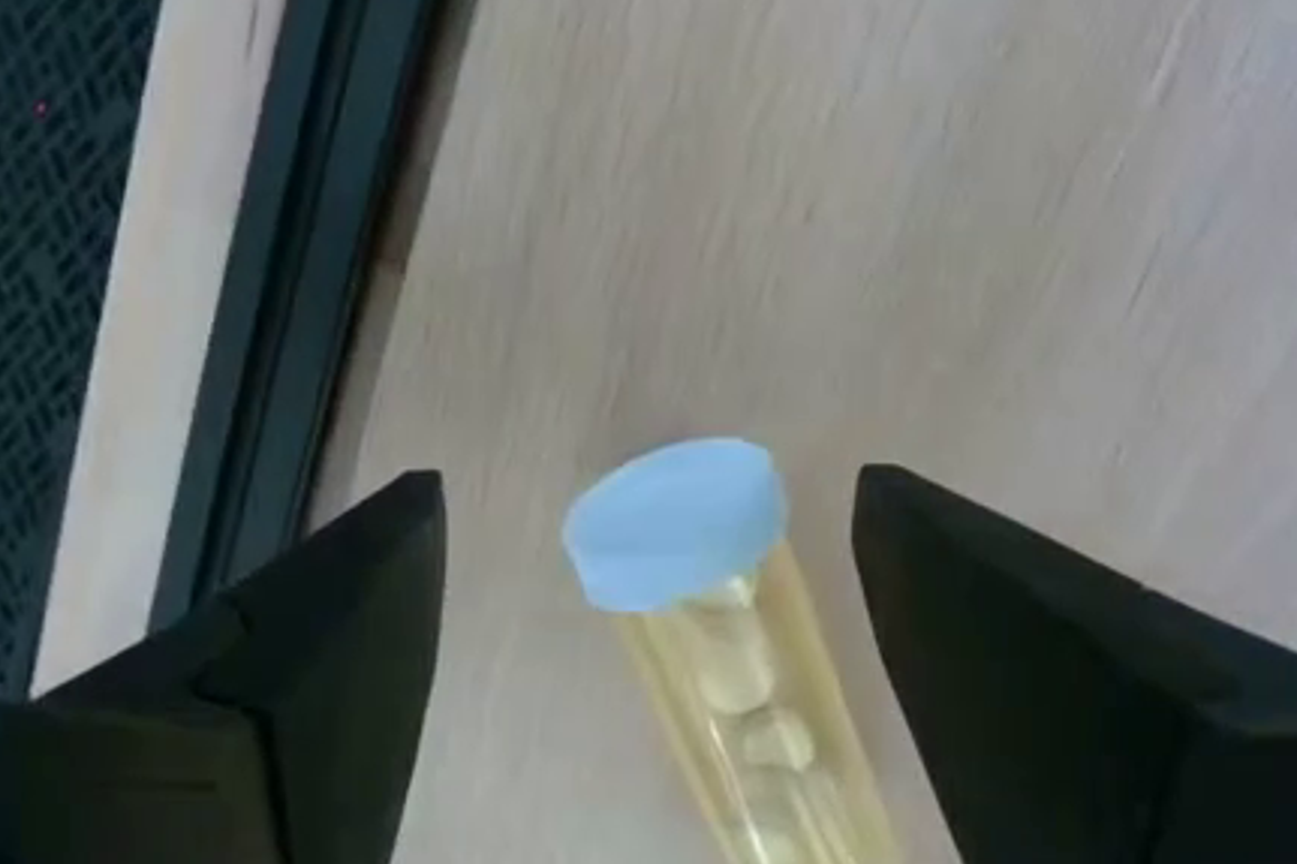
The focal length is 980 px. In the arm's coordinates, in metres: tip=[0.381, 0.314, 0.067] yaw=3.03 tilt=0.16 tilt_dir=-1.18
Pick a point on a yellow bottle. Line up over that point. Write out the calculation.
Yellow bottle: at (675, 528)
Spot straight below the gripper: (648, 455)
Offset right in the picture ≈ 0.003 m
Offset up in the picture ≈ -0.009 m
Picture right, in the arm's axes = (cos(yaw), sin(yaw)) = (cos(3.03), sin(3.03)) = (-0.994, 0.111)
Picture up, in the arm's axes = (-sin(yaw), cos(yaw)) = (-0.111, -0.994)
Move = offset right * picture right + offset up * picture up = 0.003 * (-0.994, 0.111) + (-0.009) * (-0.111, -0.994) = (-0.002, 0.009) m
New position = tip + move = (0.381, 0.314) + (-0.002, 0.009) = (0.379, 0.323) m
Distance to move = sqrt((-0.002)^2 + 0.009^2) = 0.009 m
Already lined up (within 0.02 m)? 0.009 < 0.02, so yes
